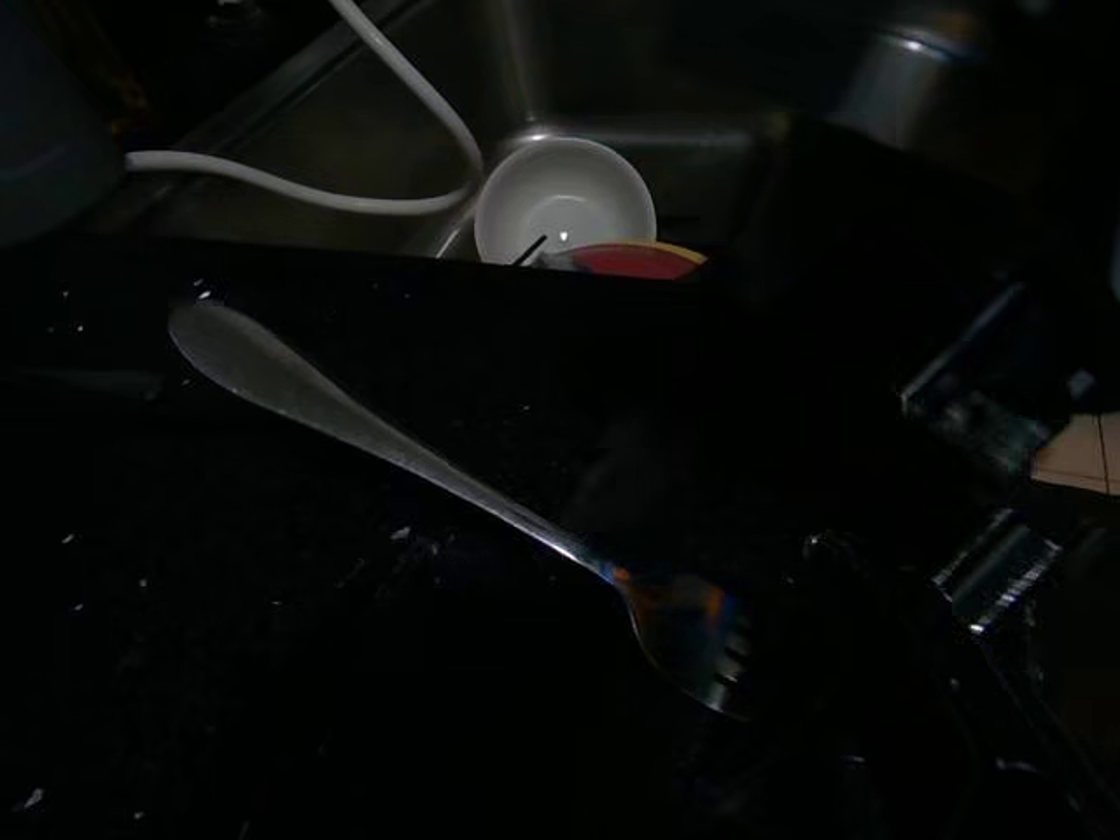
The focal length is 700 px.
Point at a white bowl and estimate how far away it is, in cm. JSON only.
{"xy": [569, 191], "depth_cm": 59.3}
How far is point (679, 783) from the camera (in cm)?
9.4
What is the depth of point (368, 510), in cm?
18.8
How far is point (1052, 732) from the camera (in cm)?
6.3
